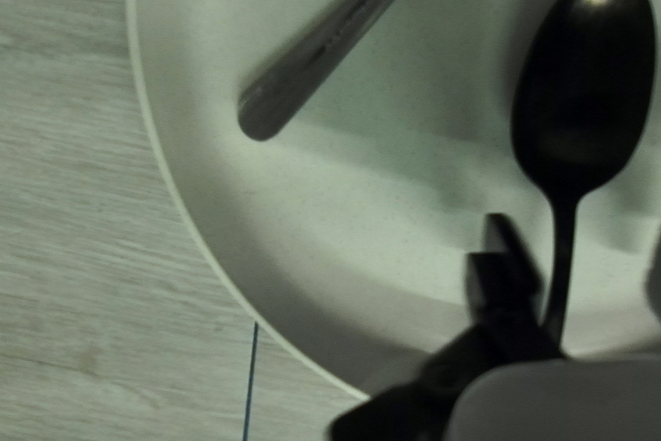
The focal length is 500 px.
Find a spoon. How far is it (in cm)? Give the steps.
Location: (587, 79)
Opposite edges: (513, 147), (615, 174)
Size in the image = √((615 - 513)² + (174 - 147)²) = 106 px
Real size ≈ 3.2 cm
Distance from the camera = focal length · real size / size in the image = 500 · 3.2 / 106 = 15.1 cm
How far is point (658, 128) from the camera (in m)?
0.16
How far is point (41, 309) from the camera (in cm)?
19.1
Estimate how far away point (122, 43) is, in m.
0.16
